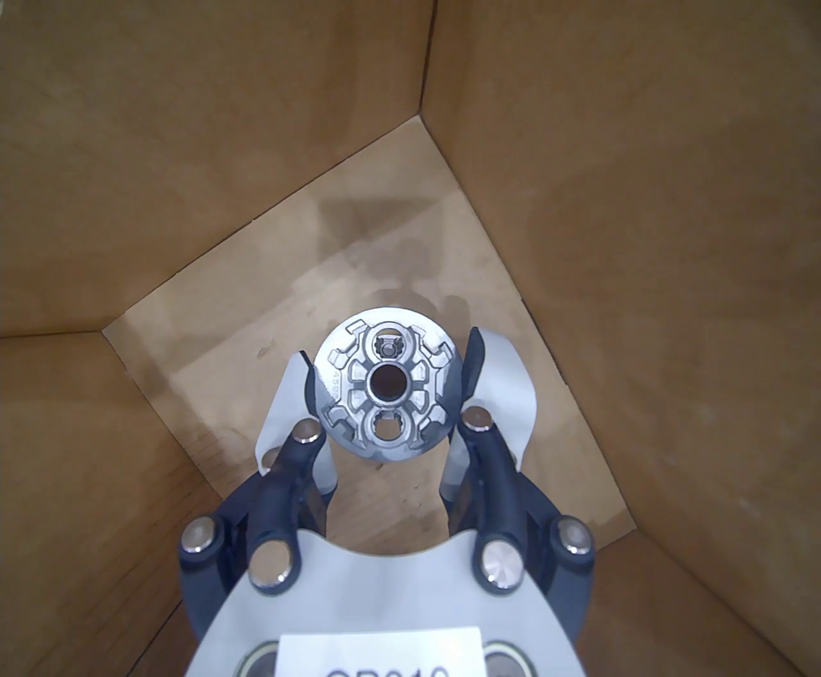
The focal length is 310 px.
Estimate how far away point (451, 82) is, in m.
0.120
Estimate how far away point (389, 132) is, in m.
0.161
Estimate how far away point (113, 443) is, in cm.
14.5
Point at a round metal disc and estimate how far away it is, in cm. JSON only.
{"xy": [419, 384], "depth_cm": 10.6}
